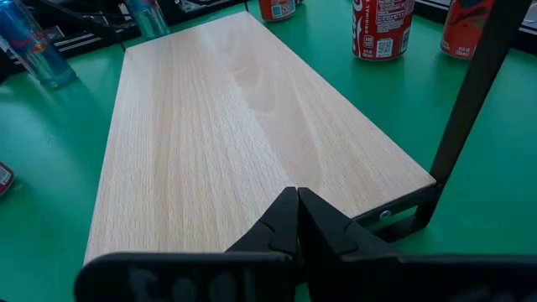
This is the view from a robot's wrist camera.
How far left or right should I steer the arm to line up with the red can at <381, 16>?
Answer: 106 mm right
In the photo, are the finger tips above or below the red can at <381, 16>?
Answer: below
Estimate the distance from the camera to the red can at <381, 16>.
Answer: approximately 291 mm
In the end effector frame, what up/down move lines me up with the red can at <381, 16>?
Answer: 92 mm up
